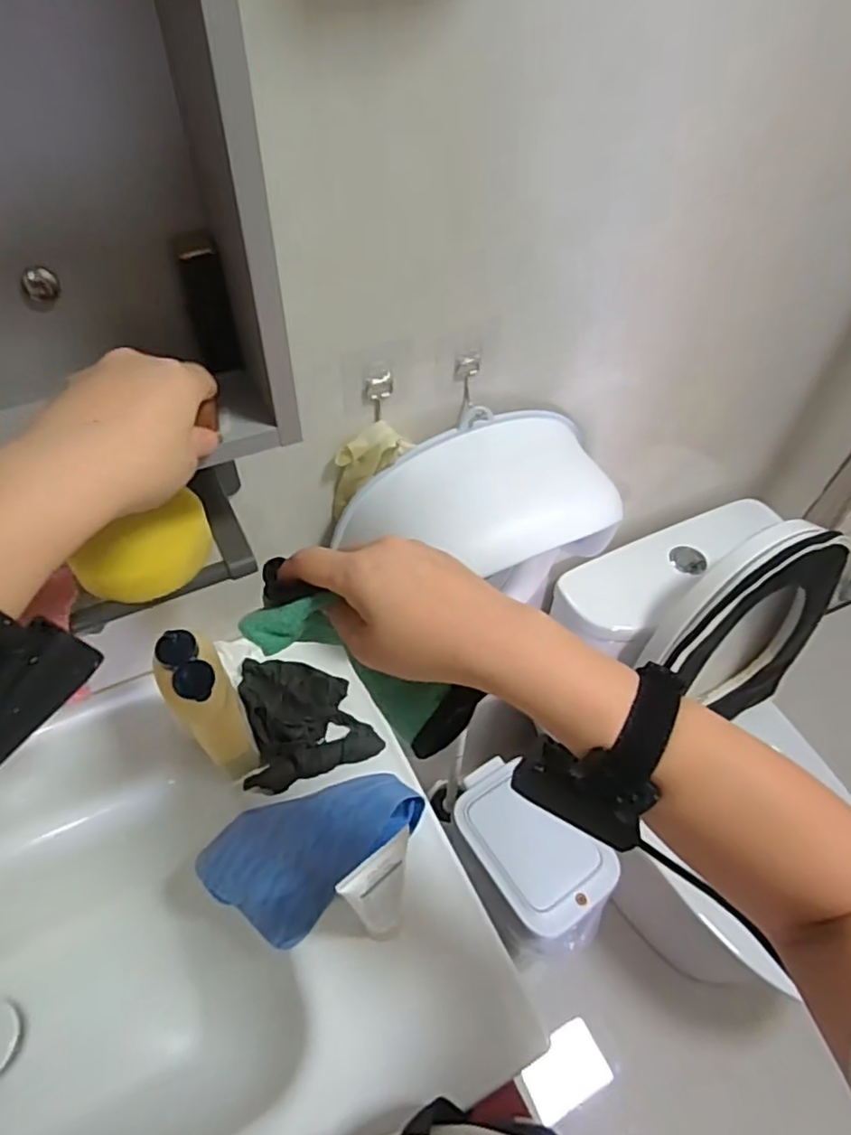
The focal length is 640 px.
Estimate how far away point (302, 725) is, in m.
0.638
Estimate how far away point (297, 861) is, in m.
0.556
